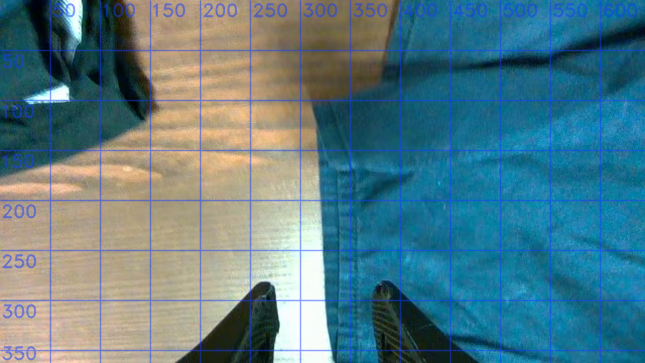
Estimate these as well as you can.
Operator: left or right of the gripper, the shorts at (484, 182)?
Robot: right
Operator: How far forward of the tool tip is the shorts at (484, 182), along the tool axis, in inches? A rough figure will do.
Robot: around 4 inches
